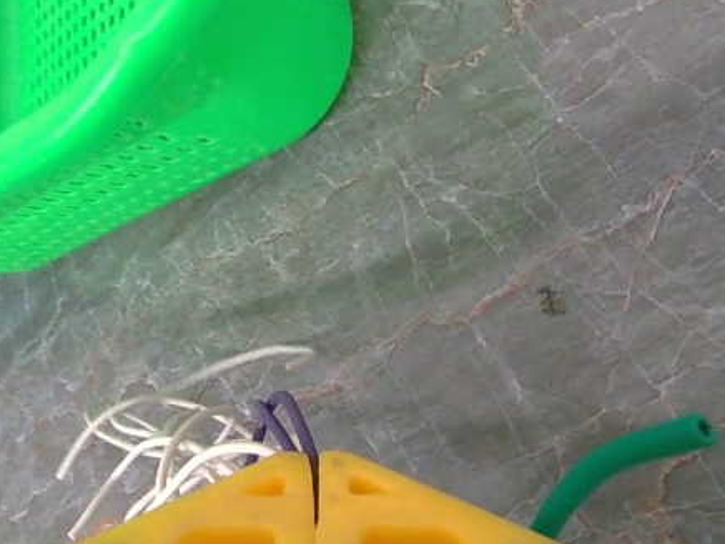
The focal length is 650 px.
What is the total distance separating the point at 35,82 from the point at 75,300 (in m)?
0.12

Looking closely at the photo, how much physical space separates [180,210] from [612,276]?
0.16m

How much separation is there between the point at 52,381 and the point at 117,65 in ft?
0.64

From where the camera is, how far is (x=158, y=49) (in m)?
0.12

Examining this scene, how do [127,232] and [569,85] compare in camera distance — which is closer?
[569,85]

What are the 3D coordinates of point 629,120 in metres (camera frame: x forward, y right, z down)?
(0.163, 0.066, -0.037)

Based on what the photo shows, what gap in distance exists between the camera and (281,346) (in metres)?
0.21

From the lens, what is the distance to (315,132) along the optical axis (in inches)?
8.45

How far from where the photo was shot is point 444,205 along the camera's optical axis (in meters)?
0.19

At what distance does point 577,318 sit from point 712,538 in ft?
0.17

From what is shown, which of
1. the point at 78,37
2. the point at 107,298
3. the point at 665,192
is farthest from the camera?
the point at 78,37

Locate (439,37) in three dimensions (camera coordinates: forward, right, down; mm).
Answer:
(195, 23, -71)

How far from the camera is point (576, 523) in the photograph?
0.511 feet

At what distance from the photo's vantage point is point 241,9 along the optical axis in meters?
0.15

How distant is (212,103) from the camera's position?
162 millimetres

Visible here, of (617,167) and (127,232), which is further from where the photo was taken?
(127,232)

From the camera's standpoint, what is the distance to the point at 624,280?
0.16 m

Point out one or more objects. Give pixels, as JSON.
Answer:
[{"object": "green cable", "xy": [621, 464]}]
